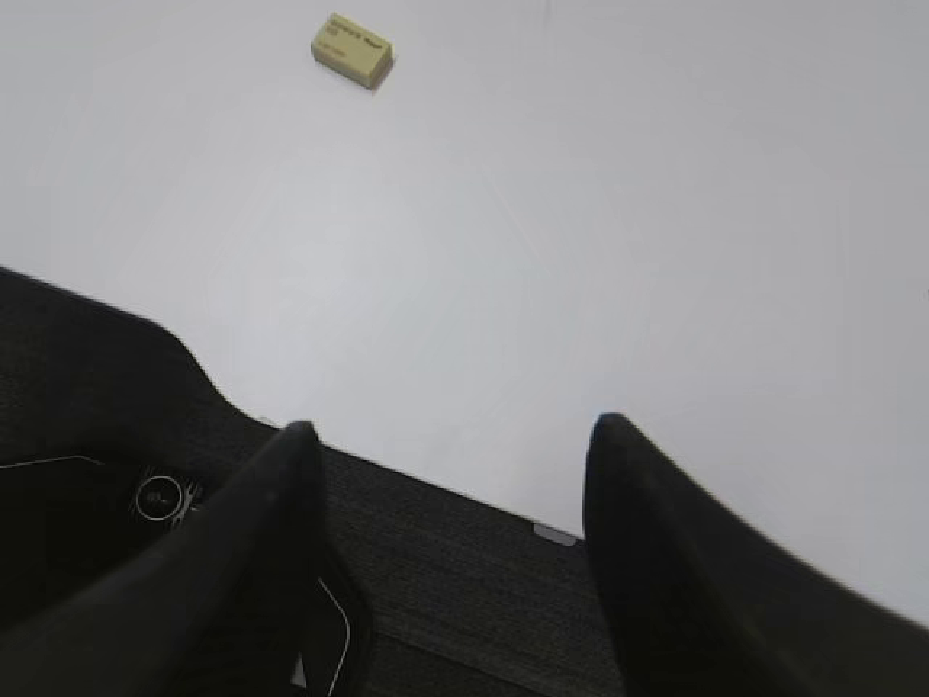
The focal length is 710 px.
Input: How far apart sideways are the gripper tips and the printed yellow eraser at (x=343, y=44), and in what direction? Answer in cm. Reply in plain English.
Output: To be in line with the printed yellow eraser at (x=343, y=44), the fingertips should slide 4.9 centimeters to the left.
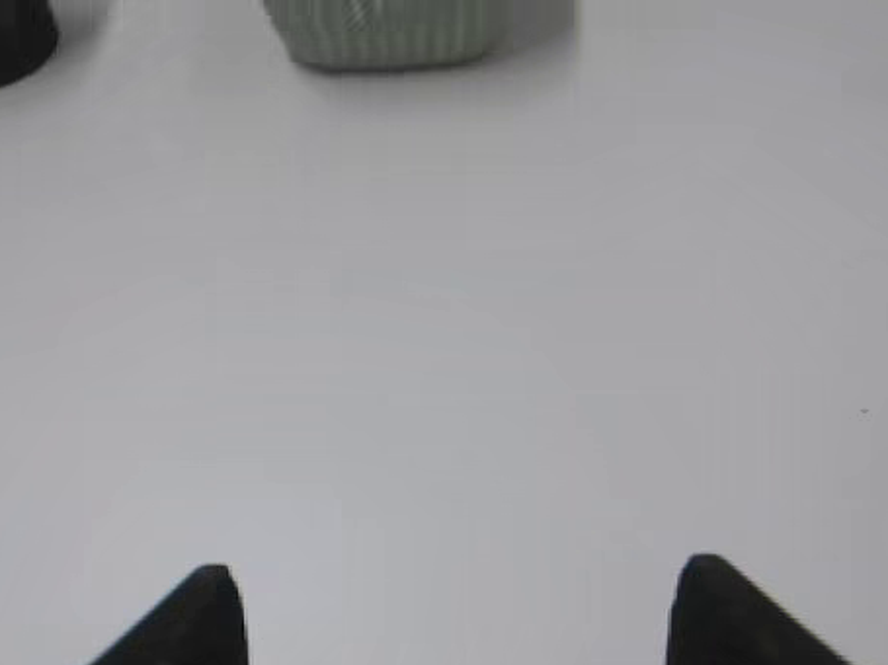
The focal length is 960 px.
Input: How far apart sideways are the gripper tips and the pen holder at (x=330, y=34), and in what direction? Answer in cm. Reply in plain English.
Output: To be in line with the pen holder at (x=330, y=34), the fingertips should slide 5.7 centimeters to the left.
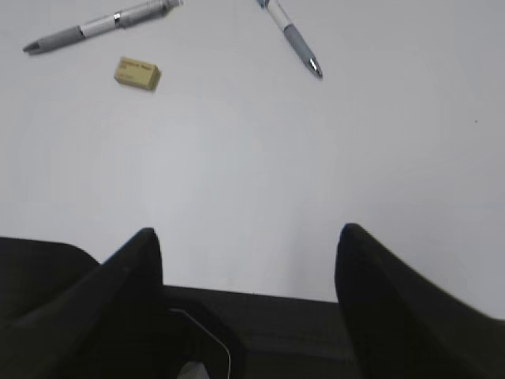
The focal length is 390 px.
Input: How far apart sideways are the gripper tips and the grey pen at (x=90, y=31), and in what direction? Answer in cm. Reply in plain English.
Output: To be in line with the grey pen at (x=90, y=31), the fingertips should slide 13.8 centimeters to the left.
